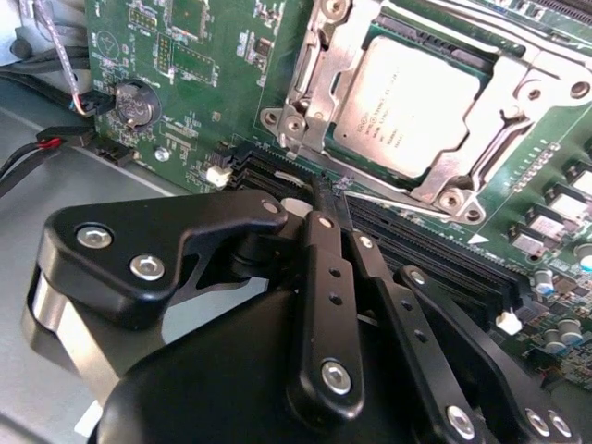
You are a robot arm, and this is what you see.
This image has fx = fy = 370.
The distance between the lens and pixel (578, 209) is 128 millimeters.
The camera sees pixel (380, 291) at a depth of 96 millimeters.
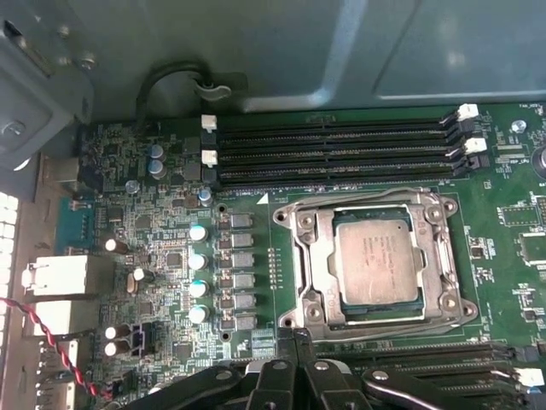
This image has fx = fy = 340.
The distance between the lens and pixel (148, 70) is 160 millimeters.
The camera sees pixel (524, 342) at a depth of 172 millimeters.
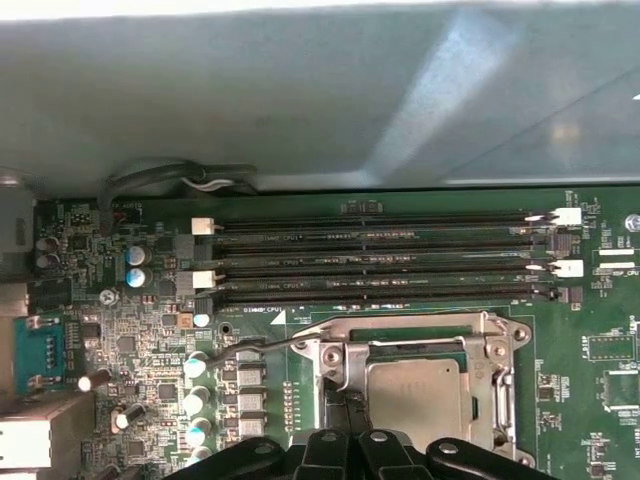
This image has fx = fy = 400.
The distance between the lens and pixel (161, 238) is 169 millimeters.
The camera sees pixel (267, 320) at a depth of 169 millimeters.
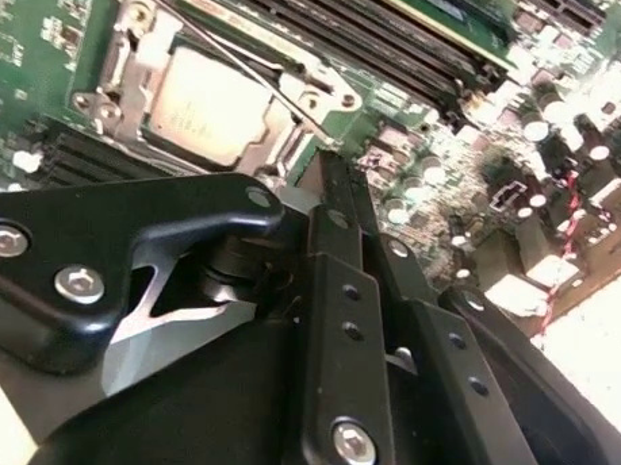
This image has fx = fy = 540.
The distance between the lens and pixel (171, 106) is 205 millimeters.
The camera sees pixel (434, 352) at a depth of 88 millimeters.
